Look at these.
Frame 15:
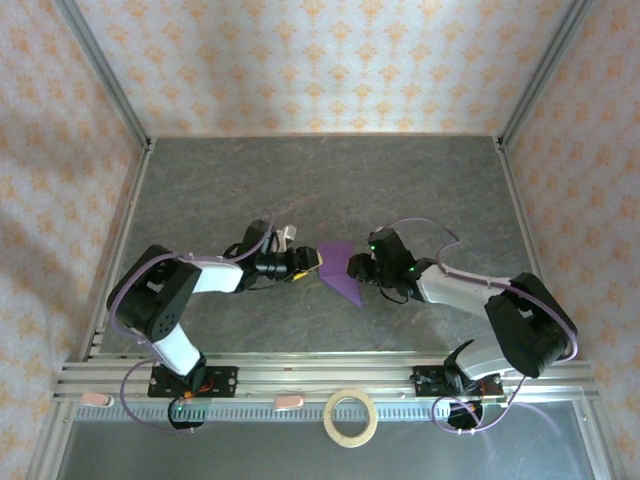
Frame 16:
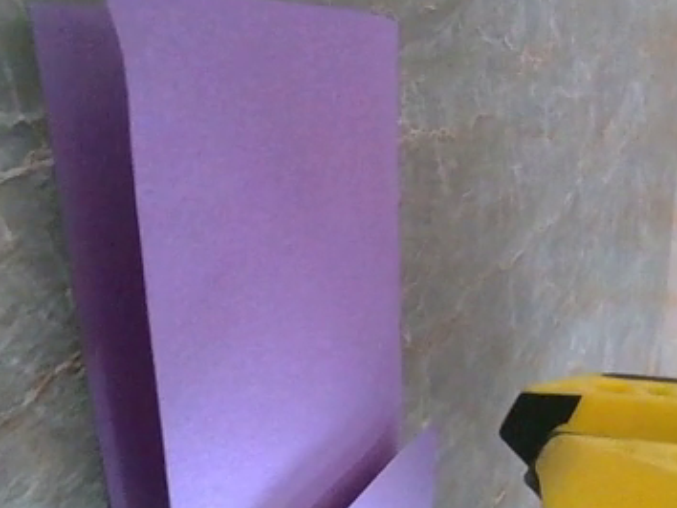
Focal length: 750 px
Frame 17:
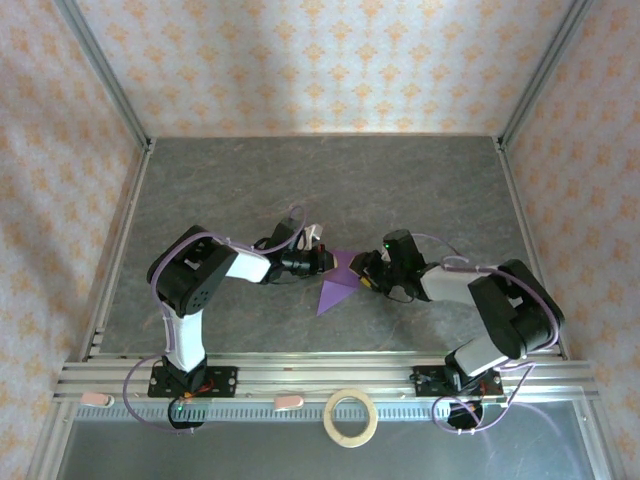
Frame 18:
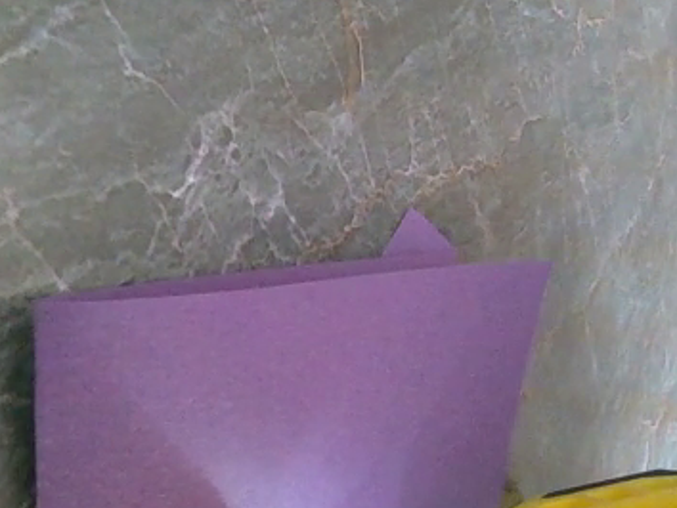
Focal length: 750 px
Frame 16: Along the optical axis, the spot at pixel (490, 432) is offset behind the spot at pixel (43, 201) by 6.6 inches.
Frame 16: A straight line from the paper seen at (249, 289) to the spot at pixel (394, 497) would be 3.0 inches long.
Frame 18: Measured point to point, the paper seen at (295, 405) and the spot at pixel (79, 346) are 1.2 inches apart.
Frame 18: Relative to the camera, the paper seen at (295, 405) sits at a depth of 3.6 inches.
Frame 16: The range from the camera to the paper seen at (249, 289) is 4.9 inches.
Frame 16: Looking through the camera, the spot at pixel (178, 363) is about 4.3 inches away.
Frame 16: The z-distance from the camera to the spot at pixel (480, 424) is 10.4 inches.
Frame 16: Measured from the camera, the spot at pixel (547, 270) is 12.5 inches away.
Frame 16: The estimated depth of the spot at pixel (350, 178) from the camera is 5.9 inches.
